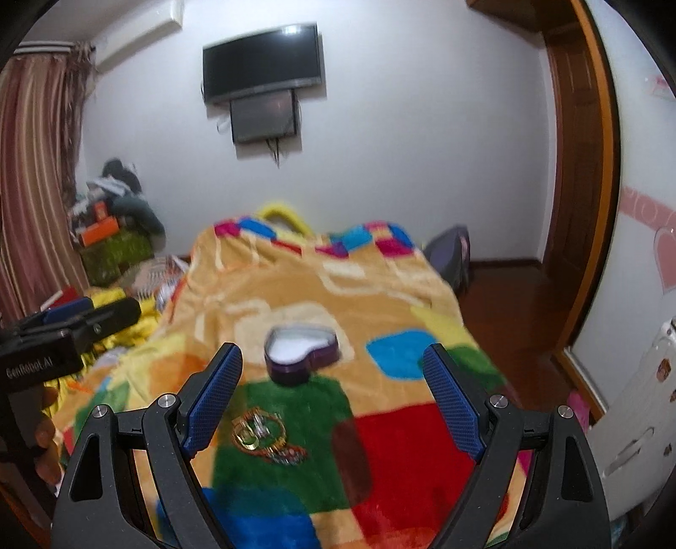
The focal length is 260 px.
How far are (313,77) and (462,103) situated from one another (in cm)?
94.6

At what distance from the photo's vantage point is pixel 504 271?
68.64 inches

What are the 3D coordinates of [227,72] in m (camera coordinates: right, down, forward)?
(-0.611, -1.243, 1.114)

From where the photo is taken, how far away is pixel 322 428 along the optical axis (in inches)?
9.46

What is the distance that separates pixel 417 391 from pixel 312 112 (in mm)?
1547

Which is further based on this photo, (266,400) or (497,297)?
(497,297)

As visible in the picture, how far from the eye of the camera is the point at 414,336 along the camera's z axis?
0.368 meters

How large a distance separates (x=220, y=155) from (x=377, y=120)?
99.5 cm

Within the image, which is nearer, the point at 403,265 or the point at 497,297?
the point at 403,265

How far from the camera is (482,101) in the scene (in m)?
1.199

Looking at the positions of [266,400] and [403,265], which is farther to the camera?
[403,265]

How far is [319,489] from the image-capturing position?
0.176m

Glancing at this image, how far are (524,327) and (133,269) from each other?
7.202ft

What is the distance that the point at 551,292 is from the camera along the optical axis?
140.8 centimetres

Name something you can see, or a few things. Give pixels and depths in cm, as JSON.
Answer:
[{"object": "colourful blanket", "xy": [320, 287], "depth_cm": 50.3}, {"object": "cluttered stand", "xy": [113, 240], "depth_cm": 125.7}, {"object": "purple heart-shaped box", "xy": [300, 352], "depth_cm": 32.4}, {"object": "TV", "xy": [262, 71], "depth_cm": 112.7}]

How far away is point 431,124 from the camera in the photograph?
131.8 centimetres

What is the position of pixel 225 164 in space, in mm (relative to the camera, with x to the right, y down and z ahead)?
(-663, -732, 1465)

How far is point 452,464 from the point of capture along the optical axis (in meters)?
0.177
